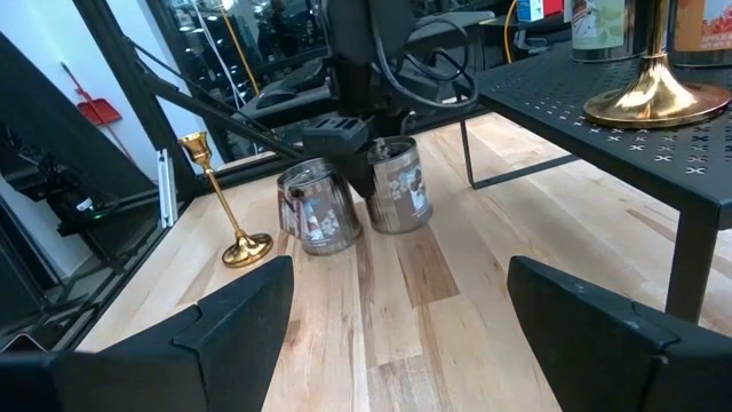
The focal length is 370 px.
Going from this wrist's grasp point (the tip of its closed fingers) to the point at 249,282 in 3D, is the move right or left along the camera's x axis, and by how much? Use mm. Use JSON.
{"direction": "left", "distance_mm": 39}

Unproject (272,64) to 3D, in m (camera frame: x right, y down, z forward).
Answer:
(-0.731, -1.030, 2.640)

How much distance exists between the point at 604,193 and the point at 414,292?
23.2 centimetres

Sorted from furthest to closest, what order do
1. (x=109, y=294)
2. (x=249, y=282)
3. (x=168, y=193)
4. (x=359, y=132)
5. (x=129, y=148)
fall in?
(x=129, y=148)
(x=168, y=193)
(x=109, y=294)
(x=359, y=132)
(x=249, y=282)

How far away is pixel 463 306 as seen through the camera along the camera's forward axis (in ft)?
0.998

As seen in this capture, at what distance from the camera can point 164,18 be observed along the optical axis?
274.2cm

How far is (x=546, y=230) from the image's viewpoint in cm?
36.0

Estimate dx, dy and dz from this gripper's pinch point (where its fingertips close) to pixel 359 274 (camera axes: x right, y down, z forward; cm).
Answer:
(-2.6, 4.9, 26.9)

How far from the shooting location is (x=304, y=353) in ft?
0.999

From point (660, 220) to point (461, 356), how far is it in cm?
22.9

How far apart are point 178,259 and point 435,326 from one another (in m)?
0.395

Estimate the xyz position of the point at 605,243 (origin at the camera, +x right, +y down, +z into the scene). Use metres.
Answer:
(0.205, 0.031, 0.325)

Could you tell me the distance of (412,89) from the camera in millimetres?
347

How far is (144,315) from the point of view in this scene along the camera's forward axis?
416mm

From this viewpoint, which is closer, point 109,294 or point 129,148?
point 109,294

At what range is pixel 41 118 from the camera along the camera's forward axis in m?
2.448

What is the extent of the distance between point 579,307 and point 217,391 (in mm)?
71

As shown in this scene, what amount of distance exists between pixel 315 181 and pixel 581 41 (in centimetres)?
28.2

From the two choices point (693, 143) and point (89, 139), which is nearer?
point (693, 143)

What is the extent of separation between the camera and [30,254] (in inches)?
24.30

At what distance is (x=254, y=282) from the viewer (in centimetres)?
8.5

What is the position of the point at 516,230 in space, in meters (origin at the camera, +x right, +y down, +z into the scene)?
(0.144, 0.023, 0.372)

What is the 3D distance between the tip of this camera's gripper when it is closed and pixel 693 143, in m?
0.156

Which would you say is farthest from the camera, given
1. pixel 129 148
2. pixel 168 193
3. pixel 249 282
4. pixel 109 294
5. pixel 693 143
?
pixel 129 148

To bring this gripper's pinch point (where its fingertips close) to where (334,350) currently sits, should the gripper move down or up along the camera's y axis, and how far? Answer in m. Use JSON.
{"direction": "down", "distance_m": 0.097}

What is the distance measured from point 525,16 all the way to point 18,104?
124.65 inches

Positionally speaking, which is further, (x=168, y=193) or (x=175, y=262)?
(x=168, y=193)
